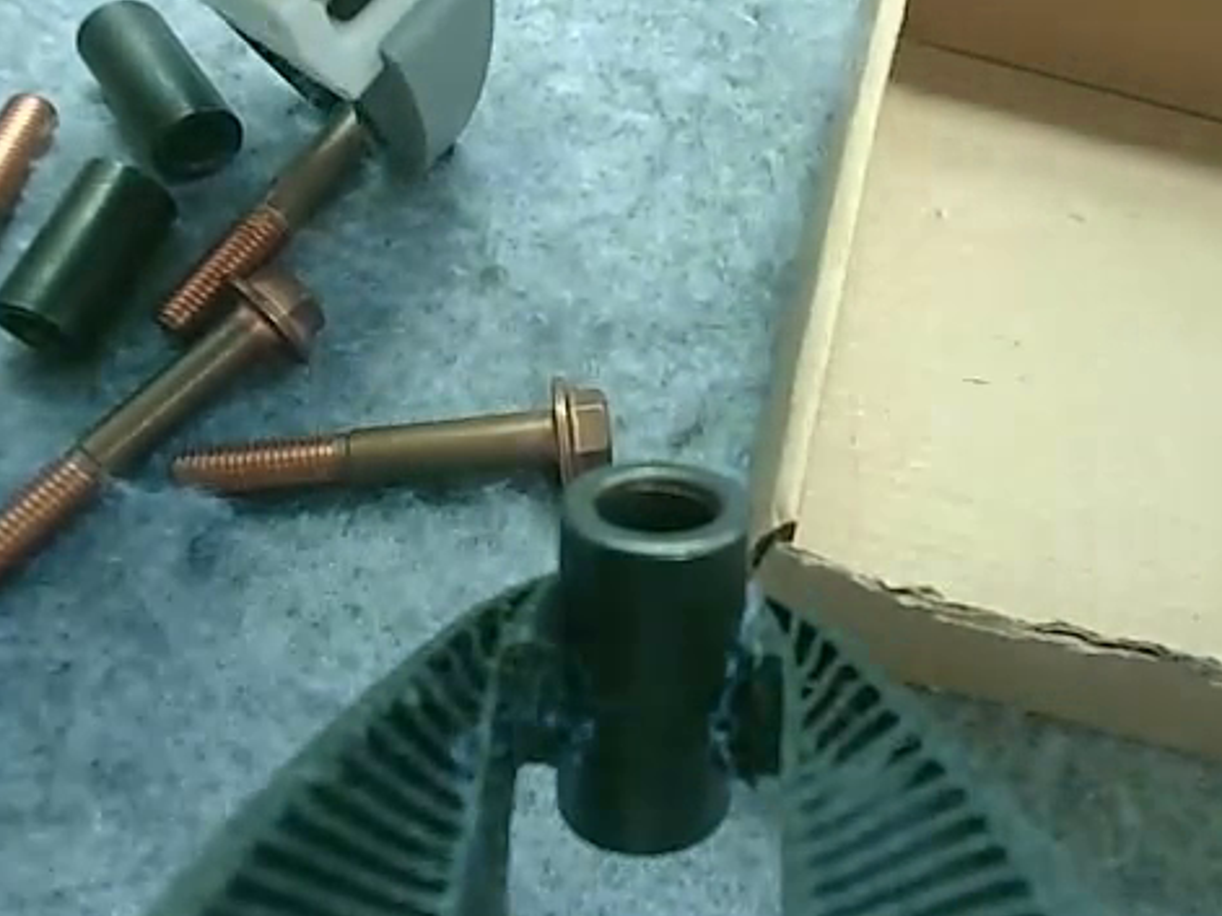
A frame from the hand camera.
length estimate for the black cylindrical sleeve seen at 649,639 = 3.9 centimeters
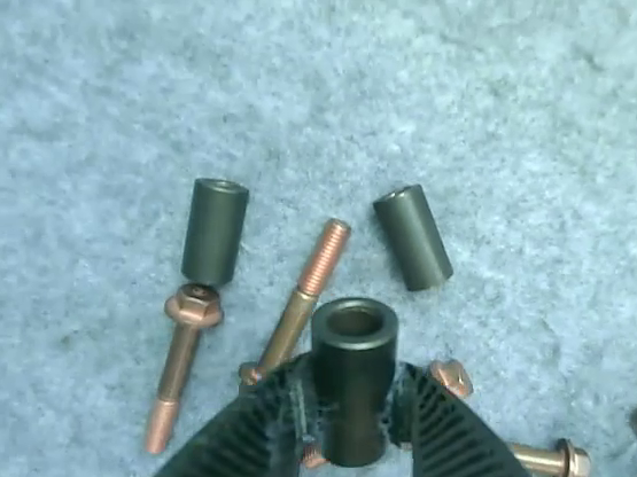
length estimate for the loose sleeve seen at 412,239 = 3.4 centimeters
